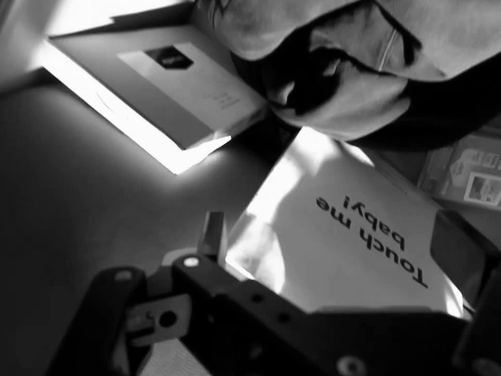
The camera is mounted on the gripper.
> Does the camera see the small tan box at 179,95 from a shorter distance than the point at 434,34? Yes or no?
no
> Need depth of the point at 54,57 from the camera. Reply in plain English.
From the lens, the point at 54,57 is about 35.5 centimeters away.
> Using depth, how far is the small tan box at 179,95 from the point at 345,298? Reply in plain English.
The segment joining the small tan box at 179,95 and the point at 345,298 has a length of 24.8 centimeters.
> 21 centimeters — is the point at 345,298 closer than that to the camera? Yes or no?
no
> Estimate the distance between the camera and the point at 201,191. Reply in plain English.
From the viewpoint of this photo, the point at 201,191 is 34.8 centimeters away.
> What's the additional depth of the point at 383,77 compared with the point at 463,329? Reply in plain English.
The depth of the point at 383,77 exceeds that of the point at 463,329 by 30.2 centimeters.
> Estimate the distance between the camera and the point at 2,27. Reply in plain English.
In camera coordinates, the point at 2,27 has a depth of 30.6 centimeters.
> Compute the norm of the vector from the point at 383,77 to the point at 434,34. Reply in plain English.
A string stretched from the point at 383,77 to the point at 434,34 would measure 6.9 centimeters.
